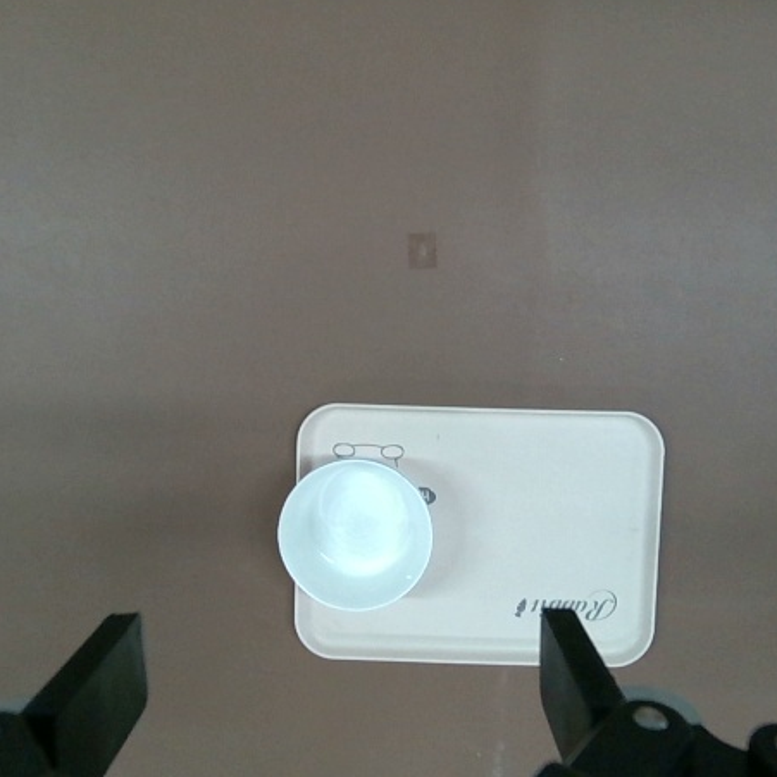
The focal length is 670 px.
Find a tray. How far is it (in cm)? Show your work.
Position in the image: (545, 497)
Endpoints: (473, 661), (481, 408)
Size in the image = √((481 - 473)² + (661 - 408)²) = 253 px
Physical size ≈ 21.9 cm
Distance = focal length × physical size / size in the image = 670 × 21.9 / 253 = 58.0 cm
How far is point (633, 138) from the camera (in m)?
0.546
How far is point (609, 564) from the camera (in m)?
0.566
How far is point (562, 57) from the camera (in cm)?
54.3
